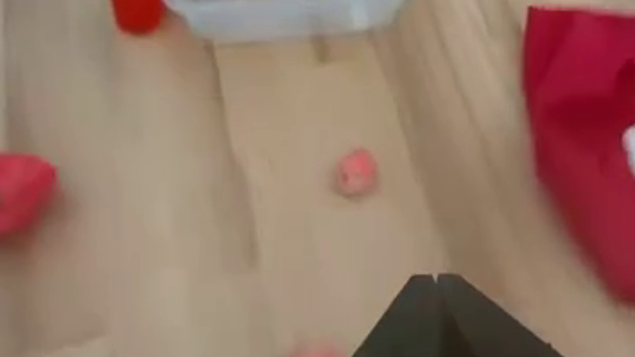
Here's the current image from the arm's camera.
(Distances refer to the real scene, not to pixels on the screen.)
measured distance the spot at column 147, row 139 to the spot at column 97, row 329: 126 millimetres
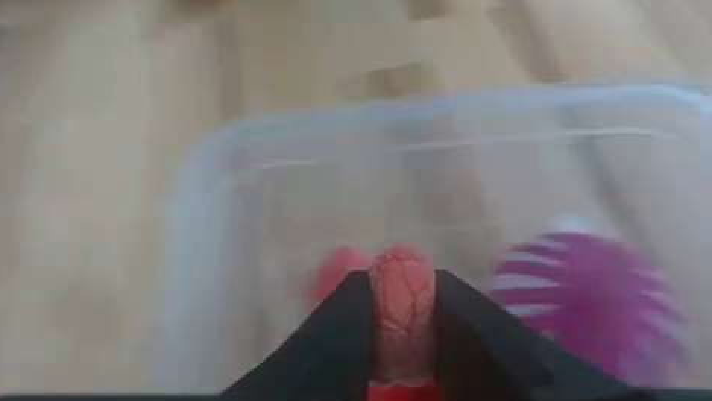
measured distance the spot at column 56, row 287 to the spot at column 650, row 353: 197 millimetres
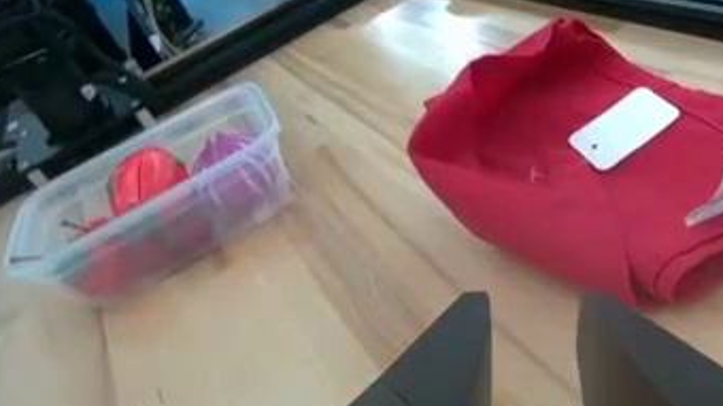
measured distance the spot at column 700, row 324 to the spot at column 66, row 343: 358 millimetres
